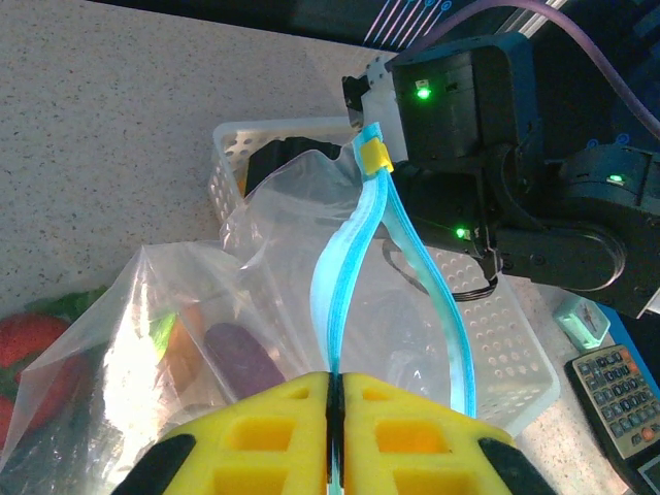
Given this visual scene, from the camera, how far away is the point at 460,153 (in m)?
0.206

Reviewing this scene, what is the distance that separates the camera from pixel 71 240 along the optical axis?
33.0cm

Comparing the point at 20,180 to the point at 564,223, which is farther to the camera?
the point at 20,180

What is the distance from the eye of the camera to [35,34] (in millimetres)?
394

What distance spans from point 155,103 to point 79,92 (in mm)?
68

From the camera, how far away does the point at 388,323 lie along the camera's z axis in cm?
42.7

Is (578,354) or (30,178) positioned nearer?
(30,178)

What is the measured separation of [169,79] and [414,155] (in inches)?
13.56

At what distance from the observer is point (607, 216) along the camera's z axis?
184 mm

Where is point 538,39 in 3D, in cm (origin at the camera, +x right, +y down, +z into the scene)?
(37.4, -37.1, 71.1)

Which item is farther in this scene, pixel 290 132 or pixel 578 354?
pixel 578 354

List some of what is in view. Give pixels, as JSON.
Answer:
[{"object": "blue zipper", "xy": [351, 258]}]

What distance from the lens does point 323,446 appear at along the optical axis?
0.064 metres

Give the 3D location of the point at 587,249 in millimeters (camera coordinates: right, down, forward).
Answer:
(119, 1, 184)

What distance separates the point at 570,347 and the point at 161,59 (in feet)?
2.109

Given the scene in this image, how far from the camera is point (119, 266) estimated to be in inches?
13.33

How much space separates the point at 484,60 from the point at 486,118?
26mm

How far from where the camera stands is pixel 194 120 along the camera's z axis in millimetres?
435
